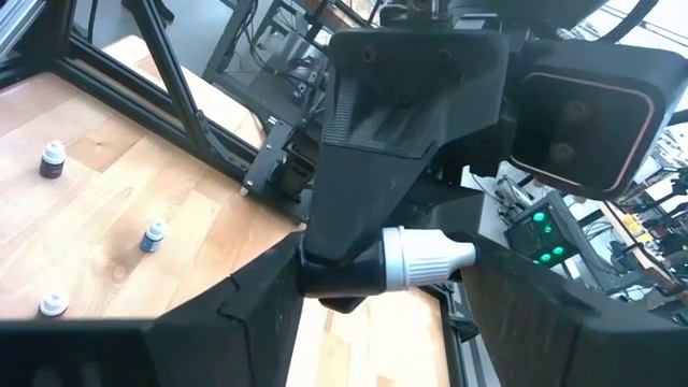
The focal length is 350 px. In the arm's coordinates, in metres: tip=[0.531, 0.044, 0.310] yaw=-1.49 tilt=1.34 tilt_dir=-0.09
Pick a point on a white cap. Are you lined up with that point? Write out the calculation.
White cap: at (427, 258)
Spot straight below the gripper: below the image
Gap right in the image ≈ 0.002 m
Gap up in the image ≈ -0.013 m, after correcting for the viewing angle (in raw pixels, the point is above the landing spot)
Image right, in the arm's axes = (cos(yaw), sin(yaw)) = (cos(-1.49), sin(-1.49)) = (0.081, -0.997)
Image up, in the arm's axes = (-sin(yaw), cos(yaw)) = (0.997, 0.081)
Move = gap right × image right + gap up × image up = 0.002 × (0.081, -0.997) + (-0.013) × (0.997, 0.081) = (-0.013, -0.003) m
New position = tip + move = (0.531, 0.044) + (-0.013, -0.003) = (0.518, 0.041) m
Distance to move = √((-0.013)² + (-0.003)²) = 0.013 m
Lined up (within 0.02 m)? 0.013 < 0.02, so yes
